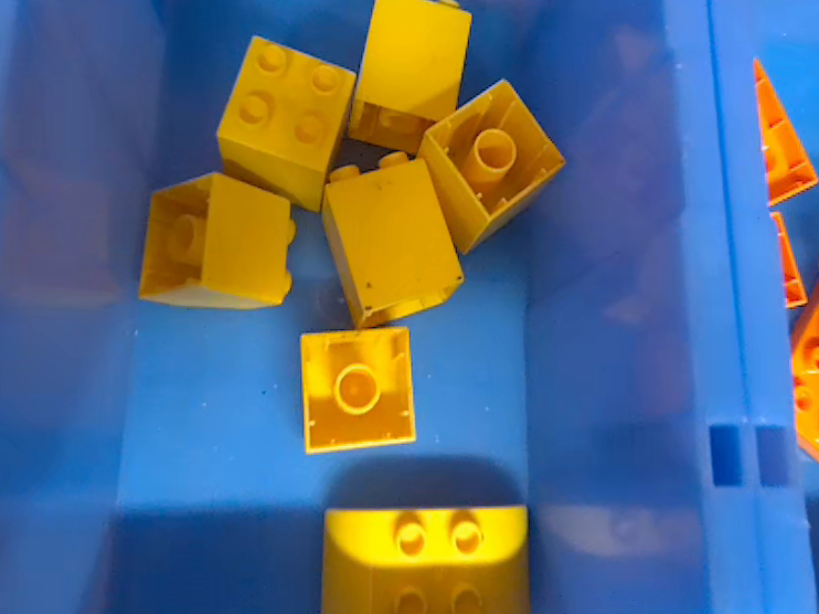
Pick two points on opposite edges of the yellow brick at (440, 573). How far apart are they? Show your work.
Actual size ≈ 6.0 cm
Edges: (323, 575), (528, 572)
Apparent size = √((528 - 323)² + (575 - 572)²) = 205 px
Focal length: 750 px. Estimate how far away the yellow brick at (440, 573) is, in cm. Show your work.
Distance = focal length · actual size / apparent size = 750 · 6.0 / 205 = 22.0 cm
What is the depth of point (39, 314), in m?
0.150
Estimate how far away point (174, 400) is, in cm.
22.7
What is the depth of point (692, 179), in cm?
16.0
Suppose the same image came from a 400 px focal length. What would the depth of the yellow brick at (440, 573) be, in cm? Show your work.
Distance = focal length · actual size / apparent size = 400 · 6.0 / 205 = 11.7 cm
